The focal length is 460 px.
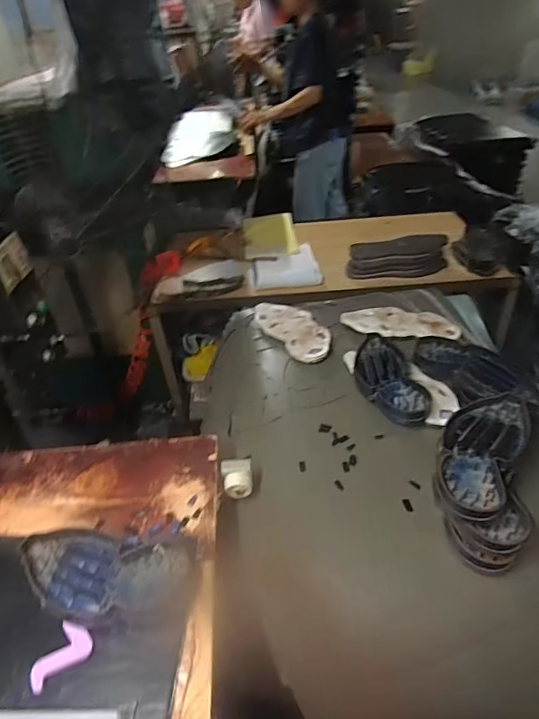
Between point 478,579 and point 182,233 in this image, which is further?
point 182,233

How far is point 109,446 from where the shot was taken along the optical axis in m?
0.769

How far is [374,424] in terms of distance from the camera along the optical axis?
2.821 feet

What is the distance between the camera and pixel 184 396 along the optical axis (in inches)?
77.10

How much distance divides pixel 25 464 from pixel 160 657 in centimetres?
39.1

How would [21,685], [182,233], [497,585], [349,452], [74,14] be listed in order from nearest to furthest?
[21,685]
[497,585]
[349,452]
[74,14]
[182,233]

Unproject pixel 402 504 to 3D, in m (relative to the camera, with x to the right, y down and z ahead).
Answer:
(0.210, 0.228, 0.728)

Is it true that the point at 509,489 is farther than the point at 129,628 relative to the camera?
Yes

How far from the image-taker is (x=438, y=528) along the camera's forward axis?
27.25 inches

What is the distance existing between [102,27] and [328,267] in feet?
3.149

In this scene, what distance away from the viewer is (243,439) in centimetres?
88.1

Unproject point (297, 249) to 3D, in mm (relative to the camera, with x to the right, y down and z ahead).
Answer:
(109, -425, 1783)

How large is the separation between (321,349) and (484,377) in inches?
12.80

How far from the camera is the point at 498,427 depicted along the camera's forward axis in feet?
2.385

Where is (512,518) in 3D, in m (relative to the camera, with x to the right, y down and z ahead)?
(0.344, 0.225, 0.655)

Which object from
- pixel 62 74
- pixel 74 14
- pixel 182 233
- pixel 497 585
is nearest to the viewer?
pixel 497 585

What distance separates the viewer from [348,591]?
0.652 metres

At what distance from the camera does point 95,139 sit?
1.221m

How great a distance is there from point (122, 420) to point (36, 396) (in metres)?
0.911

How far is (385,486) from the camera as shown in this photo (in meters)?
0.754

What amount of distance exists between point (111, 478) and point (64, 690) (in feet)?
0.922

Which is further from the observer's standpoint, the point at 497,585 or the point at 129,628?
the point at 497,585

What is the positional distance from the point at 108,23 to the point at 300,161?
1235 millimetres
